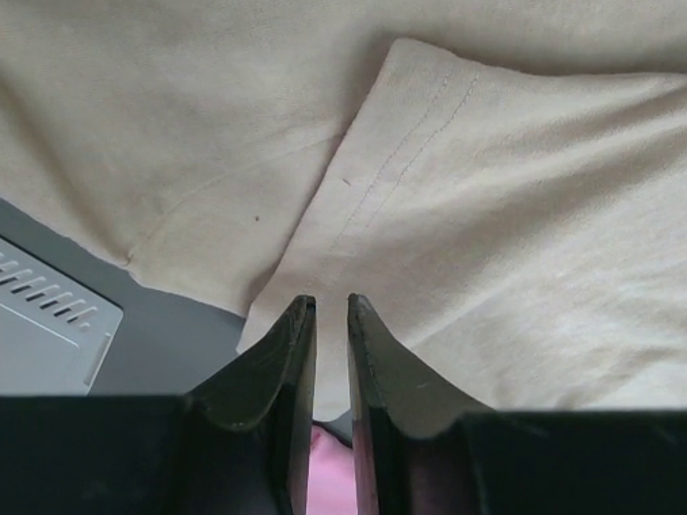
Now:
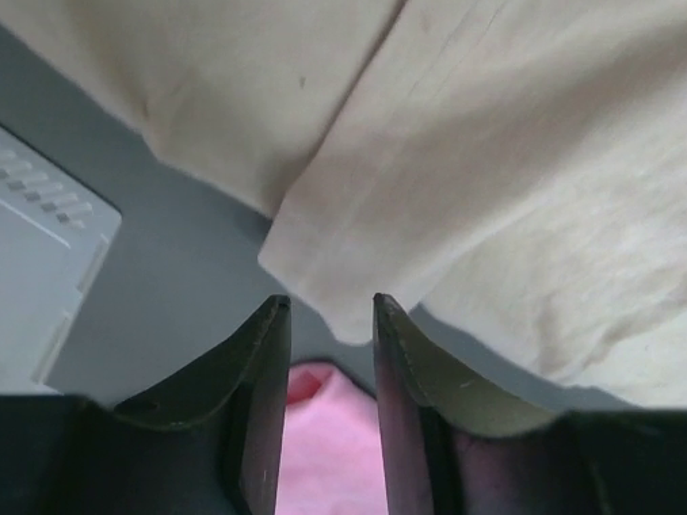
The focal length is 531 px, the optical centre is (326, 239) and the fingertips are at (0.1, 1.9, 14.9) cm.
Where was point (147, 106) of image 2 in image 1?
[128, 253]
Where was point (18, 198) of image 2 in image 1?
[33, 307]
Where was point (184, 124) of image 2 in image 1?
[162, 259]
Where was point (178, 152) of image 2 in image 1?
[159, 280]
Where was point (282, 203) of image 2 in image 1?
[252, 305]
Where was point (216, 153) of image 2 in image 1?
[191, 278]
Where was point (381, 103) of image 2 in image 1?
[323, 233]
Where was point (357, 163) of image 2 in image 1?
[310, 277]
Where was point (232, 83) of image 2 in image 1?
[198, 225]
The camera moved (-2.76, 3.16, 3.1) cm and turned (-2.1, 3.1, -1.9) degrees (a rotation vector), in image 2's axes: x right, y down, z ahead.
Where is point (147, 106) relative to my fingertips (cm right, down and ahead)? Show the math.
Match in image 1: (128, 253)
Lens distortion: small
With the camera's turn undone = (128, 253) rotated by (2.1, -3.1, 1.9) degrees = (95, 226)
Parallax in y = 226 - 106 = 120 px
Pixels from centre = 226 - 239 = -13 px
Depth = (focal length * move down - pixels from centre * move ahead) / parallax = (531 * 3.16 - (-13) * 3.1) / 120 = (1677.96 - (-40.3)) / 120 = 1718.26 / 120 = 14.3 cm
Right of the camera = (x - centre x) * depth / focal length = (147 - 326) * 14.3 / 531 = -4.8 cm
Down from the camera = (y - centre y) * depth / focal length = (106 - 239) * 14.3 / 531 = -3.6 cm
From the fingertips = (right, down, depth) - fingertips = (-4.8, -3.6, 14.3) - (0.1, 1.9, 14.9) = (-4.9, -5.5, -0.6) cm
Between the fingers? no
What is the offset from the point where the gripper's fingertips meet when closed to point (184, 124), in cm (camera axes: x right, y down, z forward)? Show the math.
Match in image 1: (162, 259)
Lens distortion: small
With the camera's turn undone = (162, 259) rotated by (2.1, -3.1, 1.9) degrees = (130, 234)
Parallax in y = 234 - 124 = 110 px
Pixels from centre = 234 - 239 = -5 px
Depth = (focal length * move down - pixels from centre * move ahead) / parallax = (531 * 3.16 - (-5) * 3.1) / 110 = (1677.96 - (-15.5)) / 110 = 1693.46 / 110 = 15.4 cm
Right of the camera = (x - centre x) * depth / focal length = (184 - 326) * 15.4 / 531 = -4.1 cm
Down from the camera = (y - centre y) * depth / focal length = (124 - 239) * 15.4 / 531 = -3.3 cm
From the fingertips = (right, down, depth) - fingertips = (-4.1, -3.3, 15.4) - (0.1, 1.9, 14.9) = (-4.2, -5.2, 0.5) cm
Between the fingers? no
